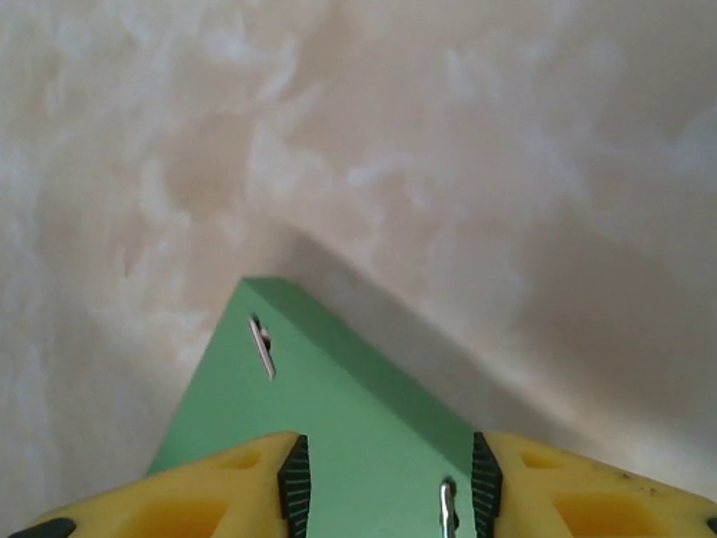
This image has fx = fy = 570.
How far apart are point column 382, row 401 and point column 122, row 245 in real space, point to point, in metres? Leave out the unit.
0.124

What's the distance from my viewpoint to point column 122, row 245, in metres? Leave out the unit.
0.203

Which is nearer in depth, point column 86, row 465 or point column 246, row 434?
point column 246, row 434

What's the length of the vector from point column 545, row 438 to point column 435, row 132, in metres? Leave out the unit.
0.078

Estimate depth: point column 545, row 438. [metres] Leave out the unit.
0.122

